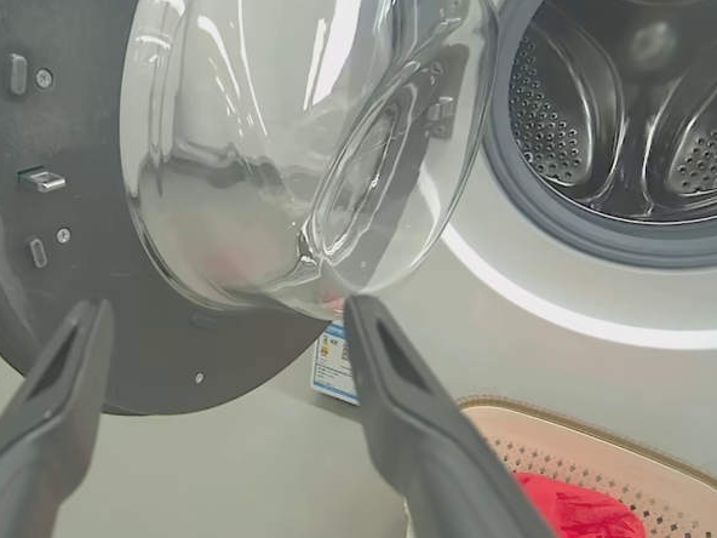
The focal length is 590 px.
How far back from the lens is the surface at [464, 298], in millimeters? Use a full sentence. The surface at [464, 298] is at a depth of 684 millimeters.
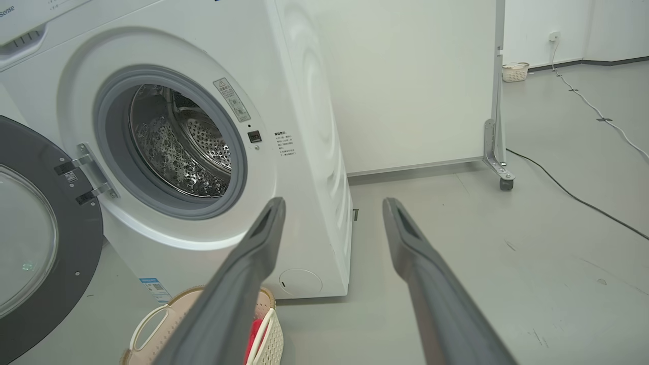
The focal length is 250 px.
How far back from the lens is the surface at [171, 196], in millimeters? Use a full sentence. The surface at [171, 196] is at a depth of 635 millimeters.
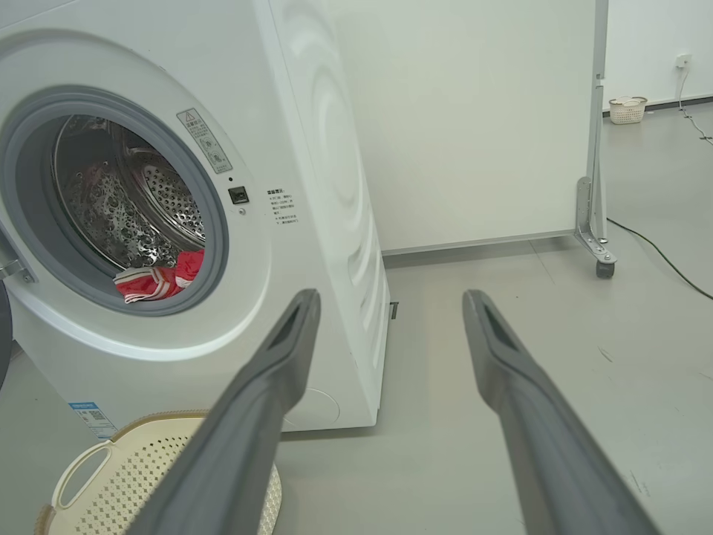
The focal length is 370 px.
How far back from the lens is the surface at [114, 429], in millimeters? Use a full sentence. The surface at [114, 429] is at a depth of 750 millimeters.
